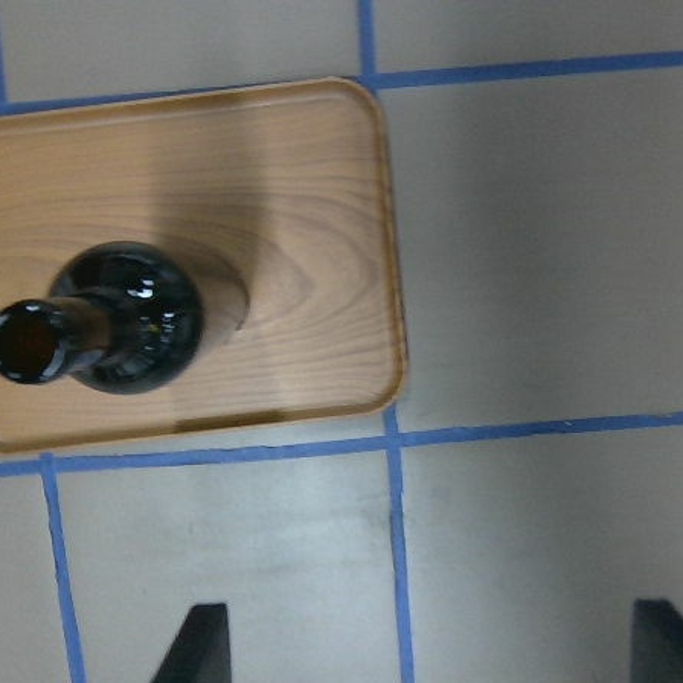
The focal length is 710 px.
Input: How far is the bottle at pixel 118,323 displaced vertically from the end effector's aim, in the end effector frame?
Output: Up by 62 mm.
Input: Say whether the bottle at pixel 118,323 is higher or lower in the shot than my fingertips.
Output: Higher.
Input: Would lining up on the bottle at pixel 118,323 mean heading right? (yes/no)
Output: No.
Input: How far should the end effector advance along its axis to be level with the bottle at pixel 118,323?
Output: ~126 mm.
